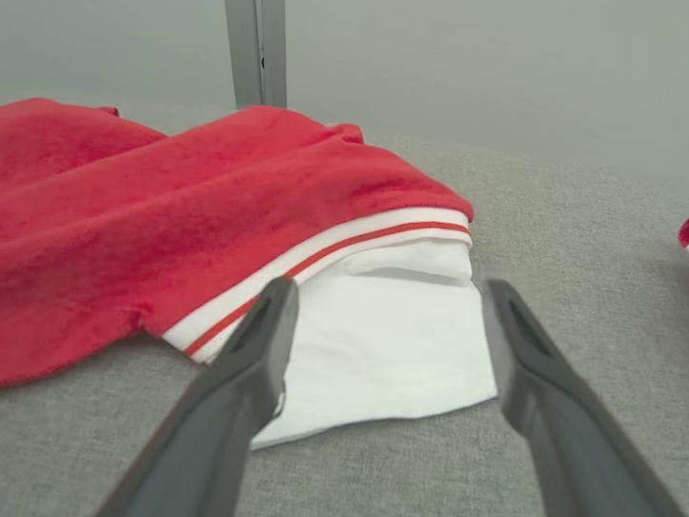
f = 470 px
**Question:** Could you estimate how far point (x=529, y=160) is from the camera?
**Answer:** roughly 37.2 centimetres

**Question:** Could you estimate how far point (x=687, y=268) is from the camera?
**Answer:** roughly 26.6 centimetres

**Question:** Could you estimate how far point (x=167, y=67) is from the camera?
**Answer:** roughly 67.1 centimetres

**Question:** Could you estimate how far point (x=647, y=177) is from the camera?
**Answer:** roughly 37.0 centimetres

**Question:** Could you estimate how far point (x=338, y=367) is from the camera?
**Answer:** roughly 18.6 centimetres

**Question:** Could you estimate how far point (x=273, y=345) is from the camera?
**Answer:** roughly 9.1 centimetres

